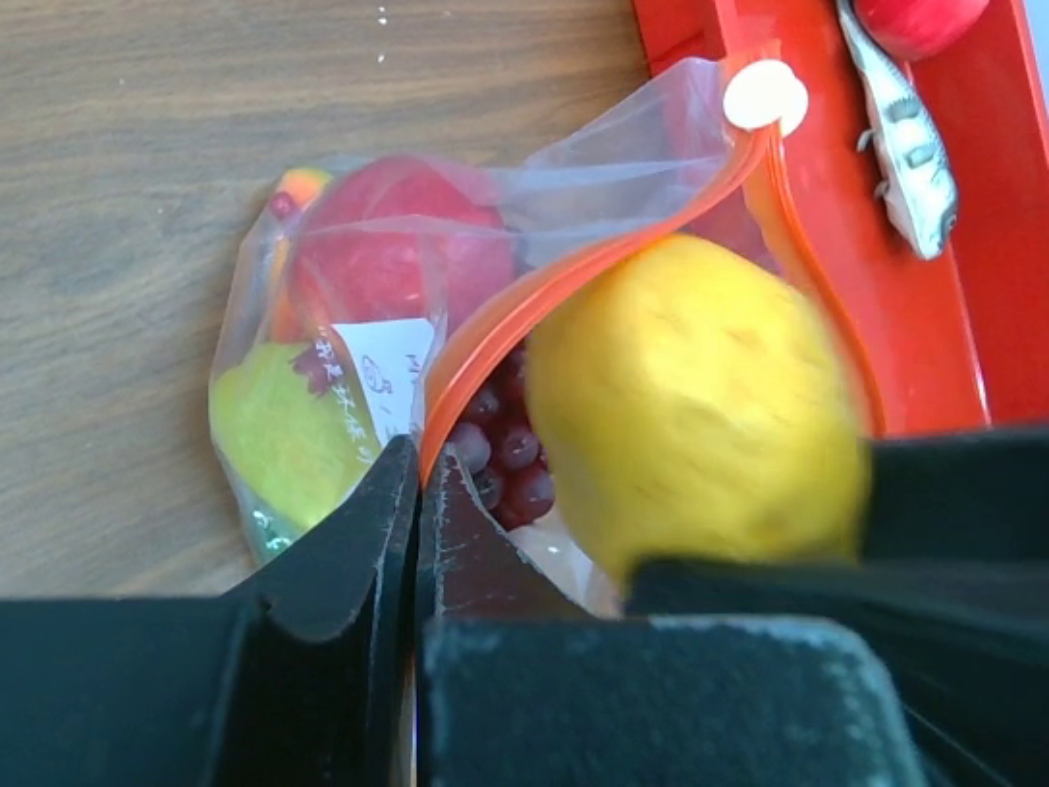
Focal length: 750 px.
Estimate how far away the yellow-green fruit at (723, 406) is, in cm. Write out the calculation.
Actual size ≈ 6.2 cm
Edges: (548, 453), (843, 375)
Apparent size = sqrt((843 - 548)^2 + (453 - 375)^2) = 305 px
Depth = focal length * actual size / apparent size = 750 * 6.2 / 305 = 15.2 cm
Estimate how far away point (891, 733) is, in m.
0.031
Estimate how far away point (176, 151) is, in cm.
33.2
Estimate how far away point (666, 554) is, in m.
0.142
